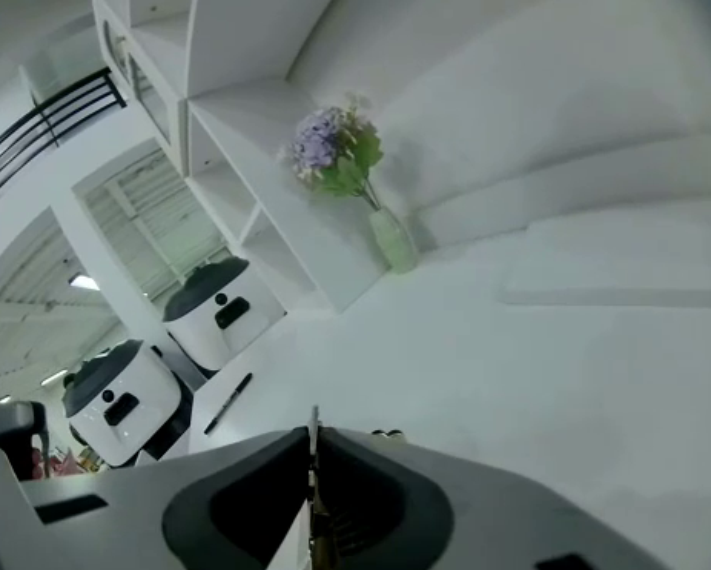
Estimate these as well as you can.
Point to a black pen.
x=228, y=403
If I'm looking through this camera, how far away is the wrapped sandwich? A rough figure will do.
no wrapped sandwich in this image
